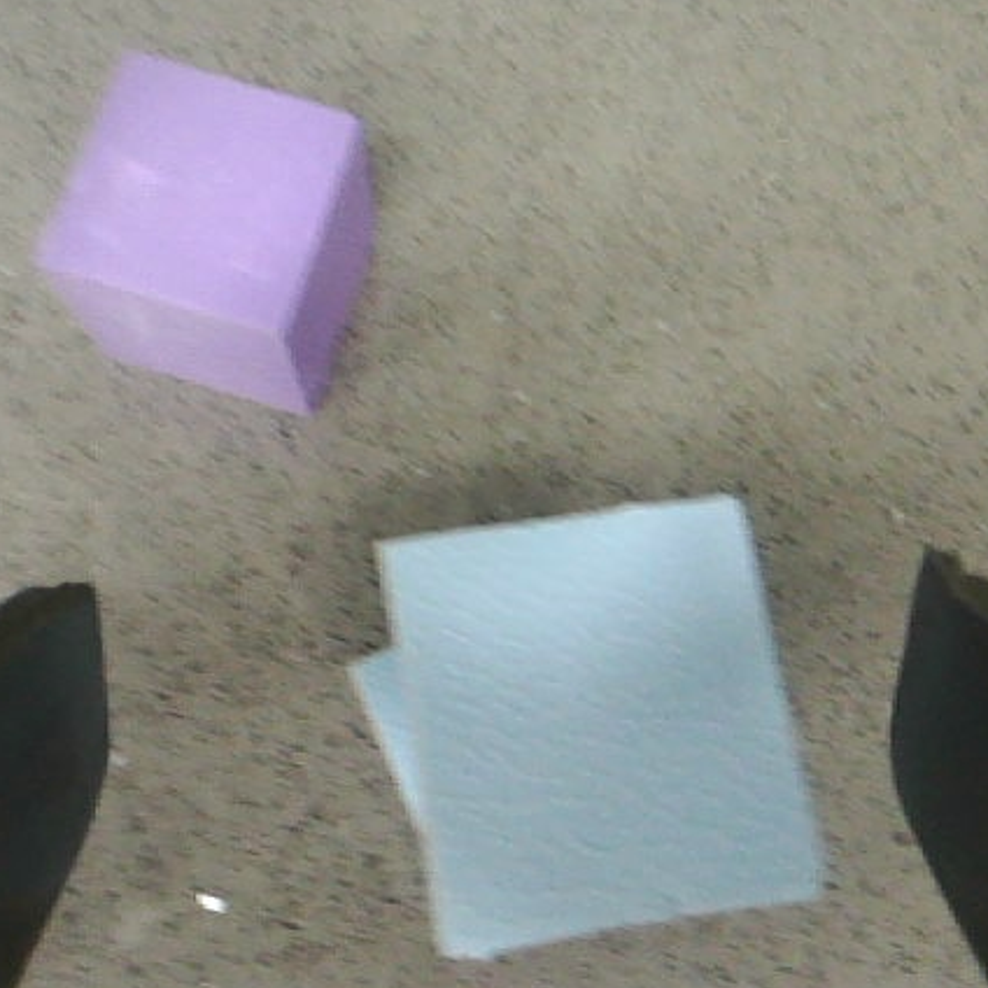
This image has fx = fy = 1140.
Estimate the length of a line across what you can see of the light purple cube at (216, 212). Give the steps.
Physical size: about 7.9 cm
Edges: (169, 373), (253, 86)
Size in the image = sqrt((253 - 169)^2 + (373 - 86)^2) = 299 px
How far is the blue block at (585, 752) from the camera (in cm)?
16.9
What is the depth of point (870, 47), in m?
0.365
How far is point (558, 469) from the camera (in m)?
0.313
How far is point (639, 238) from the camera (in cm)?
33.8
